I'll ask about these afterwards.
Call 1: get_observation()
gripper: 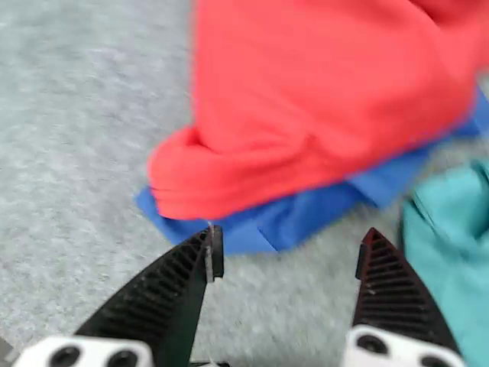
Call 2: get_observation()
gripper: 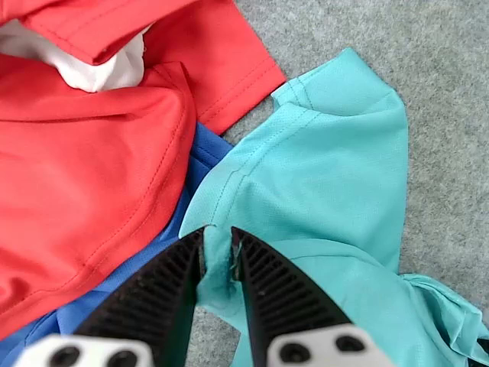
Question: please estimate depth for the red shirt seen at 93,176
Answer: 17.1 centimetres

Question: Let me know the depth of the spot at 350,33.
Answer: 22.0 centimetres

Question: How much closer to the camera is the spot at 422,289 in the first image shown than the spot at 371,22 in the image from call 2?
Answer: 12.7 centimetres

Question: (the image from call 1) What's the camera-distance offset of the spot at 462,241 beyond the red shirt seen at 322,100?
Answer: 5.1 centimetres

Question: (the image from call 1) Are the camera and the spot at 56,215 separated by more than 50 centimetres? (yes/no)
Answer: No

